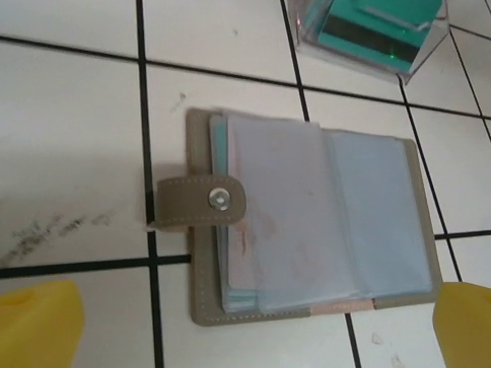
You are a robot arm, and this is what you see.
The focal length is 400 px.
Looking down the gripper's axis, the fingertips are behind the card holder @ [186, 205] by 0.071 metres.
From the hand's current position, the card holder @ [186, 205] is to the left.
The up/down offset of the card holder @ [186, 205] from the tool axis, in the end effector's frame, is 0.021 metres down.
